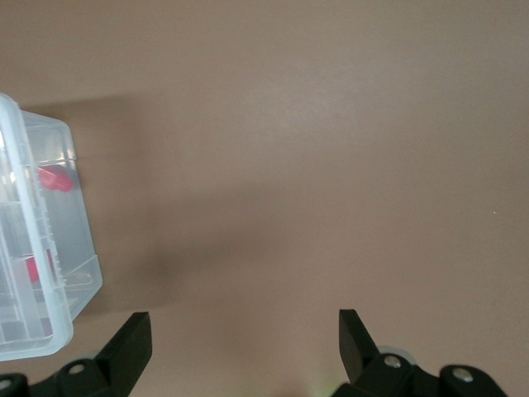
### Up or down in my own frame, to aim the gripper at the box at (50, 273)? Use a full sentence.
For pointing at the box at (50, 273), the required vertical shift in gripper coordinates is down.

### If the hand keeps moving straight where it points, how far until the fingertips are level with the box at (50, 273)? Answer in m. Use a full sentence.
Along the gripper's pointing direction, the box lies ahead of the fingertips by 0.294 m.

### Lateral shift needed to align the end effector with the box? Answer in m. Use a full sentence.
The lateral offset of the box from the gripper fingertips is 0.301 m left.

